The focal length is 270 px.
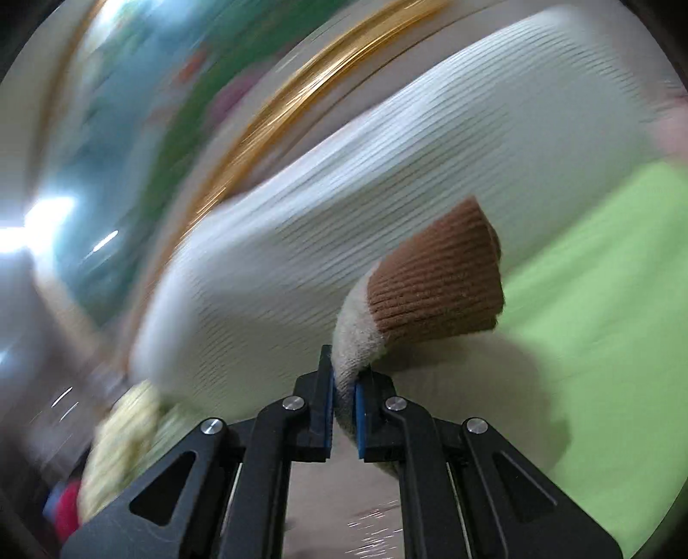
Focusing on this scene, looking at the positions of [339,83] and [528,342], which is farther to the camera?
[339,83]

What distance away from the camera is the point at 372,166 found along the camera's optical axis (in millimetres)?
284

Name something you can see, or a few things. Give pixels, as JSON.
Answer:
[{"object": "brown ribbed cuff", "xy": [434, 283]}]

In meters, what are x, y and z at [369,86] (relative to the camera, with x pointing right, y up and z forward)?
(0.040, 0.289, 0.305)

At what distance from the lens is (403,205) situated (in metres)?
0.296

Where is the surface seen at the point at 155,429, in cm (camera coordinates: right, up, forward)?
(-57.2, -44.7, 57.1)

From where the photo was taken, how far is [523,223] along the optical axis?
0.283 metres

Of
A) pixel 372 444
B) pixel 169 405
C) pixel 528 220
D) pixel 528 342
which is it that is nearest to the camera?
pixel 372 444

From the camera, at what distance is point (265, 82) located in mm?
335

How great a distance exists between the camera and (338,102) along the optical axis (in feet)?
1.054

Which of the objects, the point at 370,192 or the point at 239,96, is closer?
the point at 370,192

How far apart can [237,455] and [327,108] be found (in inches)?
16.10

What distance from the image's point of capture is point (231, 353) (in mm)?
404

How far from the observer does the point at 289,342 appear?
0.378 meters

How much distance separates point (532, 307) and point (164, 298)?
573mm

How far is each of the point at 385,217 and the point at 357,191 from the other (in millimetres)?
45

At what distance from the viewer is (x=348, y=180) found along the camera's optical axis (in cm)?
29.3

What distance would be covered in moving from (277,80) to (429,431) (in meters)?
0.471
